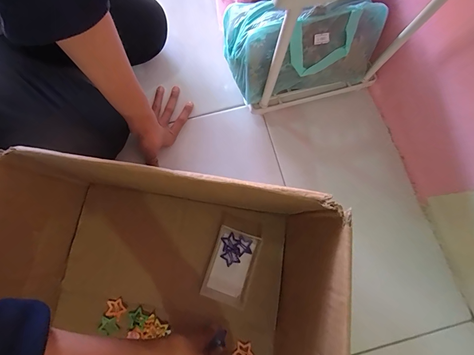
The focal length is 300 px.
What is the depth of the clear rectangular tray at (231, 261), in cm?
43.7
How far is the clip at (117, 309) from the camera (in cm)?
43.2
